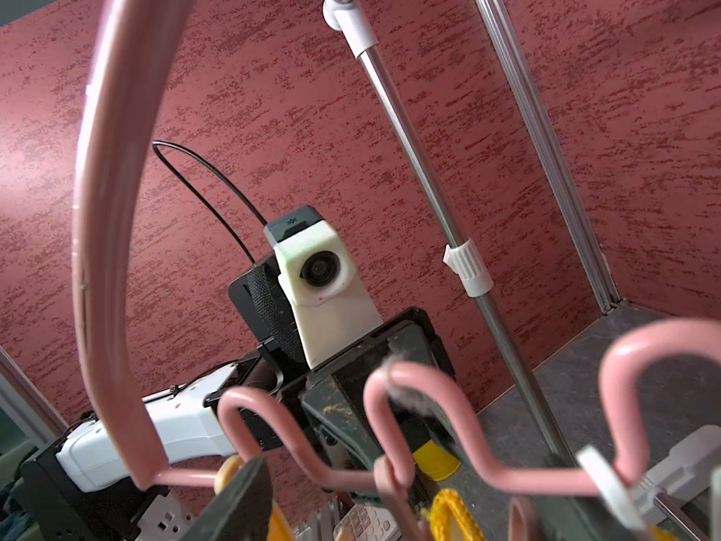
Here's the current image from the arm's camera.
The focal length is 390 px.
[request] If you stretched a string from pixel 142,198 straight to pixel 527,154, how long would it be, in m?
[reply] Best guess: 0.73 m.
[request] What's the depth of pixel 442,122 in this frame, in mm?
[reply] Approximately 744 mm.
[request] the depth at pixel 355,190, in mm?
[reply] Depth: 739 mm.
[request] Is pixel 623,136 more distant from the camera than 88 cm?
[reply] No.
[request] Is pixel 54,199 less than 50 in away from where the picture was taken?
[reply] Yes.
